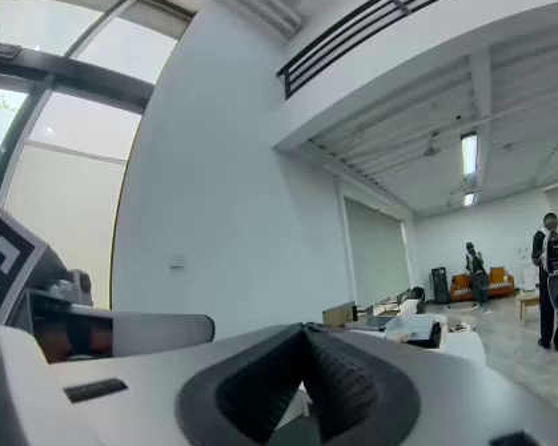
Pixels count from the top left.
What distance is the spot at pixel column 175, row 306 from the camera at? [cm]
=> Approx. 110 centimetres.
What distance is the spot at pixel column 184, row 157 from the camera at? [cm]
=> Approx. 136 centimetres.
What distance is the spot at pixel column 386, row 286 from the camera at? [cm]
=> Approx. 361 centimetres.
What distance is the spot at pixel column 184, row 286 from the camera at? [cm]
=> Approx. 117 centimetres.
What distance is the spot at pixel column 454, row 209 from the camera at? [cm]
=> Approx. 468 centimetres.
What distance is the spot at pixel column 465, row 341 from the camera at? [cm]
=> Approx. 57 centimetres.
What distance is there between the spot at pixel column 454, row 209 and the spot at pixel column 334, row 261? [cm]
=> Approx. 526 centimetres.
